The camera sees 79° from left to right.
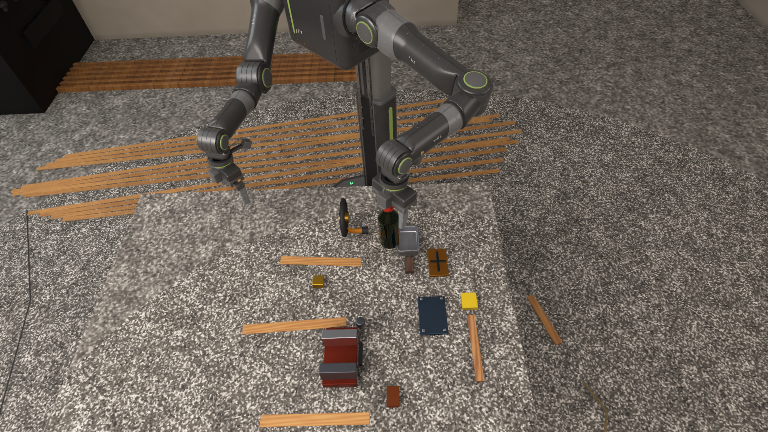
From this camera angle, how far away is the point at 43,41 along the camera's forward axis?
332.4 cm

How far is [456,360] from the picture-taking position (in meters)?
1.279

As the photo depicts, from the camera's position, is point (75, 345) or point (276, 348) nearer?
point (276, 348)

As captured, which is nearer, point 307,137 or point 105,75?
point 307,137

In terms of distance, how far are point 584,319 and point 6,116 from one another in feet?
12.931

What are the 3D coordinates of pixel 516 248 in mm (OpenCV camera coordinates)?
(690, 169, 2448)

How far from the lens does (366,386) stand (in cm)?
124.4

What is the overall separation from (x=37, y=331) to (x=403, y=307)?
6.388 ft

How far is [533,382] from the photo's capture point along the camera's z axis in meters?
2.014

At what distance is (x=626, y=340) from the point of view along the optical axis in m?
2.115

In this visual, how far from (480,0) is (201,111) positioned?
2528 mm

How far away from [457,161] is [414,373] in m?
1.806

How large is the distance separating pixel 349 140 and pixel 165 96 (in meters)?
1.450

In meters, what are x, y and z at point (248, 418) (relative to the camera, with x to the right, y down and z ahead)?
(-0.347, 0.519, 1.205)

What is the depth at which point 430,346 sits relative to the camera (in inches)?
51.44

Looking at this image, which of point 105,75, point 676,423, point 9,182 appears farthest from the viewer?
point 105,75

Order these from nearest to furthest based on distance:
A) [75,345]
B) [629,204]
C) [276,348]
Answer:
[276,348] → [75,345] → [629,204]

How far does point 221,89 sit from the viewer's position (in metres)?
3.408

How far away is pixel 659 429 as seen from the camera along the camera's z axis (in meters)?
1.879

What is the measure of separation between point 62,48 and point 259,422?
3.592 m

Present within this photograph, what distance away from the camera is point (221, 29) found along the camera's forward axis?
12.624ft

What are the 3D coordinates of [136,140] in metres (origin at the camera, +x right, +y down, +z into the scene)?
(-1.630, -0.497, 3.093)

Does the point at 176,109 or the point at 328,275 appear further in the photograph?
the point at 176,109
